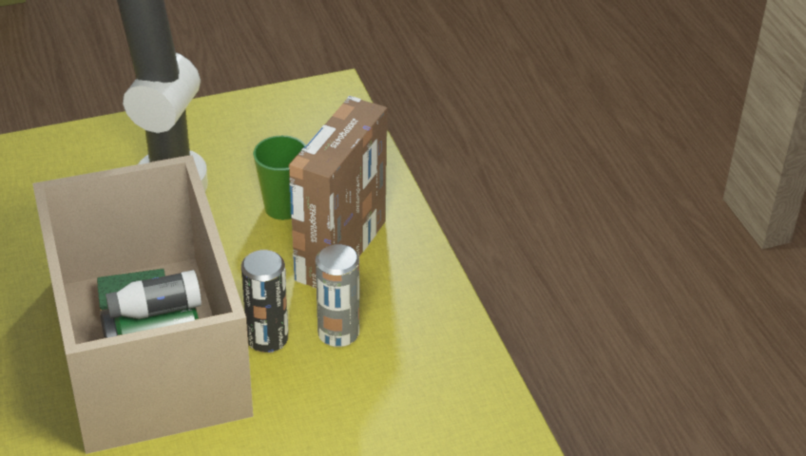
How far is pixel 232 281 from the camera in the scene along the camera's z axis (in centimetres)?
166.6

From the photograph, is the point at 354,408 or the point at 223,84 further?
the point at 223,84

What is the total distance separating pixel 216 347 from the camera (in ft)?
5.382

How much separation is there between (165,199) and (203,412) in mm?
302

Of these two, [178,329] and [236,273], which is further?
[236,273]

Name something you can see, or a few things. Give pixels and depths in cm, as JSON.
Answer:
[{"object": "can", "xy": [337, 294], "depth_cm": 175.9}, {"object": "bottle", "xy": [155, 296], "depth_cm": 171.0}]

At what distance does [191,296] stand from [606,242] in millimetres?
1575

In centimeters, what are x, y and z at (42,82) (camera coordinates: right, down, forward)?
(-87.8, -35.5, 352.5)

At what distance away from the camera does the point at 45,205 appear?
5.766 feet

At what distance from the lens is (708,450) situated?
8.897ft

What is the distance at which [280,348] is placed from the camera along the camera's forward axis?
71.43 inches

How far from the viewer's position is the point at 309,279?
189.8 cm

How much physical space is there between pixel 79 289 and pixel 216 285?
243mm

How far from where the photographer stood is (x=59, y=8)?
376.4 cm

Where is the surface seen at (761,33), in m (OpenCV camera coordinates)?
(0.729, -0.395, 2.941)

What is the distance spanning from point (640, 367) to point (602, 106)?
0.849m

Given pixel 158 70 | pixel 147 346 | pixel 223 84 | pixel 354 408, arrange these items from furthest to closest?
pixel 223 84 → pixel 158 70 → pixel 354 408 → pixel 147 346

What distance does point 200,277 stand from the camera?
1909mm
